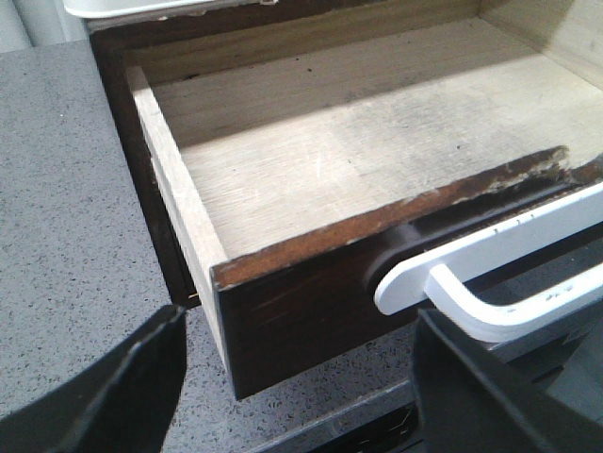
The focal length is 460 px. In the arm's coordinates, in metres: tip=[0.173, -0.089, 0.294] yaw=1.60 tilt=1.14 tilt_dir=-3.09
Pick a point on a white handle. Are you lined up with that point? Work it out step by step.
White handle: pixel (434, 274)
Going straight down, the gripper lands at: (302, 451)
Offset right in the picture ≈ 0.048 m
Offset up in the picture ≈ 0.044 m
Picture right, in the arm's axes = (cos(yaw), sin(yaw)) = (cos(1.60), sin(1.60)) = (-0.029, 1.000)
Picture up, in the arm's axes = (-sin(yaw), cos(yaw)) = (-1.000, -0.029)
Move = offset right * picture right + offset up * picture up = 0.048 * (-0.029, 1.000) + 0.044 * (-1.000, -0.029) = (-0.045, 0.047) m
New position = tip + move = (0.173, -0.089) + (-0.045, 0.047) = (0.128, -0.042) m
Distance to move = sqrt((-0.045)^2 + 0.047^2) = 0.065 m
Lined up (within 0.02 m)? 0.065 >= 0.02, so no
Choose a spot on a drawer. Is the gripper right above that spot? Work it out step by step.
Drawer: pixel (304, 137)
Going straight down, the gripper lands at: (302, 451)
Offset right in the picture ≈ 0.001 m
Offset up in the picture ≈ 0.183 m
Picture right, in the arm's axes = (cos(yaw), sin(yaw)) = (cos(1.60), sin(1.60)) = (-0.029, 1.000)
Picture up, in the arm's axes = (-sin(yaw), cos(yaw)) = (-1.000, -0.029)
Move = offset right * picture right + offset up * picture up = 0.001 * (-0.029, 1.000) + 0.183 * (-1.000, -0.029) = (-0.183, -0.004) m
New position = tip + move = (0.173, -0.089) + (-0.183, -0.004) = (-0.010, -0.093) m
Distance to move = sqrt((-0.183)^2 + (-0.004)^2) = 0.183 m
Lined up (within 0.02 m)? 0.183 >= 0.02, so no
